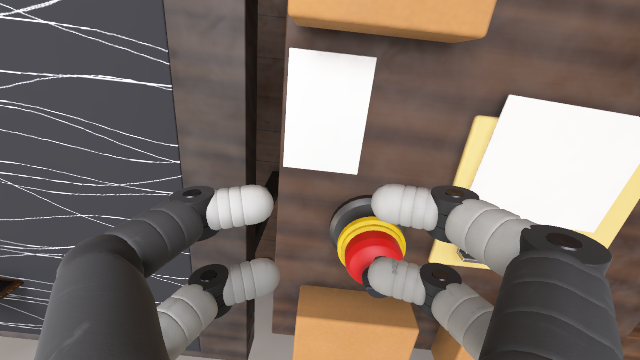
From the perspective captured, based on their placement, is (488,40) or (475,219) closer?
(475,219)

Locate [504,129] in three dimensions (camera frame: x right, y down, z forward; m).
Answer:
(0.198, -0.054, 0.291)

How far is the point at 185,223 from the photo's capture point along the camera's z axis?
9.0 cm

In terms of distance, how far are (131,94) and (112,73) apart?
2.6cm

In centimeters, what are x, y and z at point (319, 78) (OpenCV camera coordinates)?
(-0.1, -10.7, 28.6)

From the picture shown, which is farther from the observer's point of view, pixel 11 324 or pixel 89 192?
pixel 11 324

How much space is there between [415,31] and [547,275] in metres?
0.216

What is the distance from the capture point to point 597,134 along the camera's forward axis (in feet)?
0.949

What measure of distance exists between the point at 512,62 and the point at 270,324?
4.171 feet

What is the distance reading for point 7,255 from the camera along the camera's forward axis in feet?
1.301

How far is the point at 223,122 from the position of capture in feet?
1.019

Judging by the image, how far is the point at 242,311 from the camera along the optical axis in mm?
428

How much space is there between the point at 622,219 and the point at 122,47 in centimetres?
60.4

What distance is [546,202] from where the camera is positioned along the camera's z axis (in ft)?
1.058

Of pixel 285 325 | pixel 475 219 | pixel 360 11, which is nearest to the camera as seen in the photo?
pixel 475 219

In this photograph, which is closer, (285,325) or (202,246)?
(202,246)

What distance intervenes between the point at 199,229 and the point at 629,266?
21.42 inches

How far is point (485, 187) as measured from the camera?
1.043ft

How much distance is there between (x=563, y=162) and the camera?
0.303 m

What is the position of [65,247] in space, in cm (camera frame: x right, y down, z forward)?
(-36.3, 9.6, 38.7)

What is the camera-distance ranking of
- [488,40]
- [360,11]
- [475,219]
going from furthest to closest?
[488,40], [360,11], [475,219]

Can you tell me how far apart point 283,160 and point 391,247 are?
6.15 inches

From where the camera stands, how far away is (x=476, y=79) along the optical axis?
28.3cm
